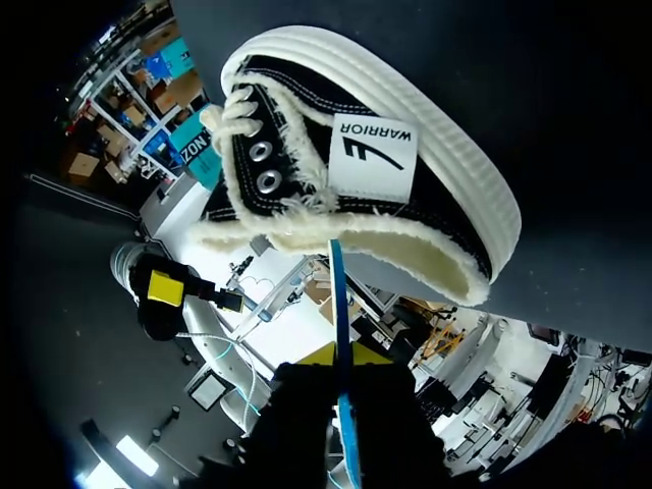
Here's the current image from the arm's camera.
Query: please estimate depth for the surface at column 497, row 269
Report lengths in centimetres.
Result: 8.8 centimetres.
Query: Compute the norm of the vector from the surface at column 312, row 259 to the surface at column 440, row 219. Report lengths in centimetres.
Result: 140.9 centimetres.
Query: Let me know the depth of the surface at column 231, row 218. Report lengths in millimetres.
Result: 82 millimetres.
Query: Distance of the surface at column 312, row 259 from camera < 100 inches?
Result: Yes.
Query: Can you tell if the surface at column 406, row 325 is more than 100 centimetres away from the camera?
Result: Yes.
